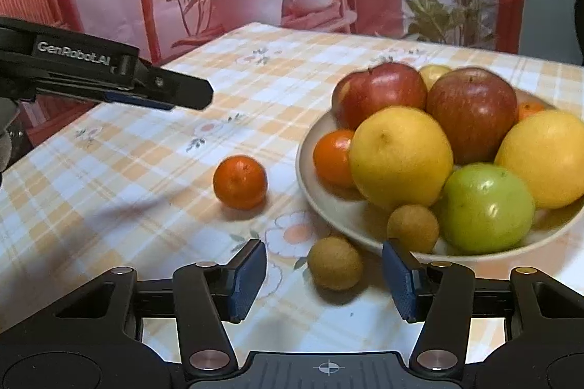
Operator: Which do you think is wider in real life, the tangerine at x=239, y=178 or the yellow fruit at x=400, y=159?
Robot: yellow fruit
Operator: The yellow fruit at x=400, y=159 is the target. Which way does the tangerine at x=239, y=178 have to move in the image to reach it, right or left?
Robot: right
